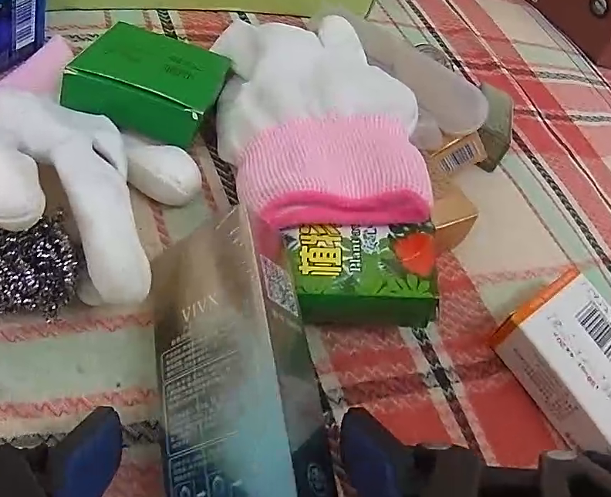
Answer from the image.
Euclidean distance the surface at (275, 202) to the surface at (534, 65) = 0.349m
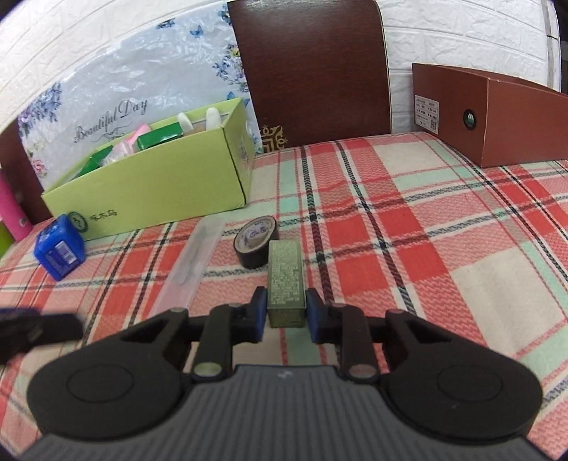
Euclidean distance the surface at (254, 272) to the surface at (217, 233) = 0.066m
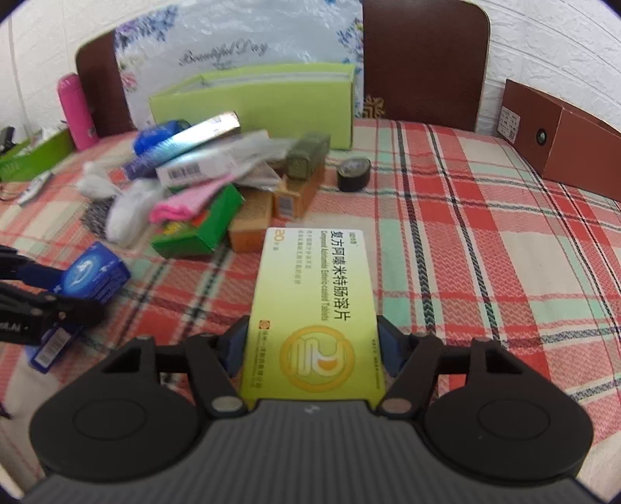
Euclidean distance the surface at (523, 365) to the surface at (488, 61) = 0.524m
